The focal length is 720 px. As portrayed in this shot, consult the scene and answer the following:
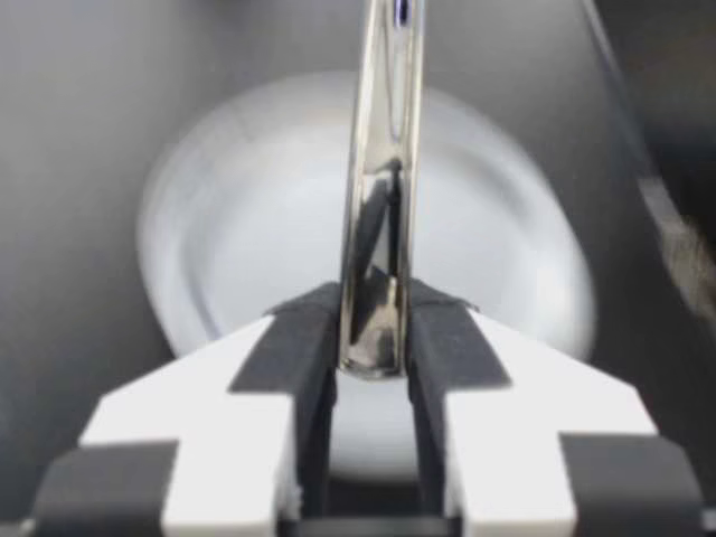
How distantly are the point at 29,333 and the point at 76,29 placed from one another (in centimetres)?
21.0

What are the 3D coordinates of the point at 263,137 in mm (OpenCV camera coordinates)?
(-72, -79, 443)

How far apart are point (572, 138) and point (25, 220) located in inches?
13.64

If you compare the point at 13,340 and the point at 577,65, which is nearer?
the point at 13,340

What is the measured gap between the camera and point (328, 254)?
0.411m

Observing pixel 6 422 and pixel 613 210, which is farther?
pixel 613 210

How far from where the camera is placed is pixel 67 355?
1.201ft

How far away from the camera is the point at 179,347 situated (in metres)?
0.371

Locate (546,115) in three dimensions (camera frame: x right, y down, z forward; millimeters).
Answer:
(115, -103, 494)

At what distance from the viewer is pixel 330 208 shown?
1.398 feet

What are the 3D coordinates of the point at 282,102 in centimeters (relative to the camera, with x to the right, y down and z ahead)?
(-6.2, -10.4, 45.6)

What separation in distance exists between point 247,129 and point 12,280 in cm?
16.0

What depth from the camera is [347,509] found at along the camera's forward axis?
36.5cm

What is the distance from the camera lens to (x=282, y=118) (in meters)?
0.451

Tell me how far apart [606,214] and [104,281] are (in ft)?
1.019

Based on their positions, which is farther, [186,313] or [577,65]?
[577,65]

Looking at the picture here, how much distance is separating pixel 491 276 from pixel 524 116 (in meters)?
0.128

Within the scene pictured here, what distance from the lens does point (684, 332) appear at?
0.441 metres

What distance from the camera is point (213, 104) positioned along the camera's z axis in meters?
0.444

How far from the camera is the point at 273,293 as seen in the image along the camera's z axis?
394mm

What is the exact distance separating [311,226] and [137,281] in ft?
0.334
